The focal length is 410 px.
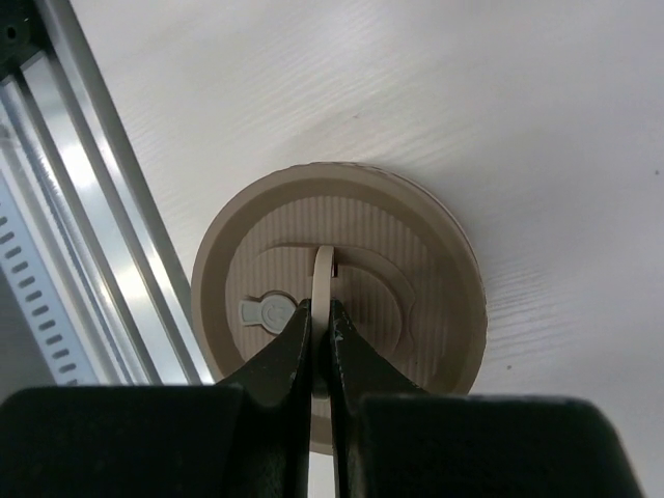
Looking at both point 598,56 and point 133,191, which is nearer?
point 598,56

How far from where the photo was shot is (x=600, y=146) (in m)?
0.17

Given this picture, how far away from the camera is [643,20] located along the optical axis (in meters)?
0.16

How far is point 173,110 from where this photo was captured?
224 mm

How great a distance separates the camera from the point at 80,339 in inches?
10.78

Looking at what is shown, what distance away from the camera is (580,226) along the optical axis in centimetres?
17.6

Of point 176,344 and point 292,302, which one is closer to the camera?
point 292,302

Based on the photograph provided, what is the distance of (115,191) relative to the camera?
0.804 ft

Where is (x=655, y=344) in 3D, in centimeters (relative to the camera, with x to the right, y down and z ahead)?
(14.2, 4.1, 17.7)

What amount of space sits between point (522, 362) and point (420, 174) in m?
0.10

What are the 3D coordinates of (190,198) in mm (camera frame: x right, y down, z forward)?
(-81, -31, 231)

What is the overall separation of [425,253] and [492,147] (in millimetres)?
71

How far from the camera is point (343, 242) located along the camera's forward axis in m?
0.15

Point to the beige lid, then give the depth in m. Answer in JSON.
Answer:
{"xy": [410, 249], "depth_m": 0.145}

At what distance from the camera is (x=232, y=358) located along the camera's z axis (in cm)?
16.5

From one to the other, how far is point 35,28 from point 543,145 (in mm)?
284

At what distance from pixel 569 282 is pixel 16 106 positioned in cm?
33.2

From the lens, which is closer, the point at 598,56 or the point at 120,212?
the point at 598,56
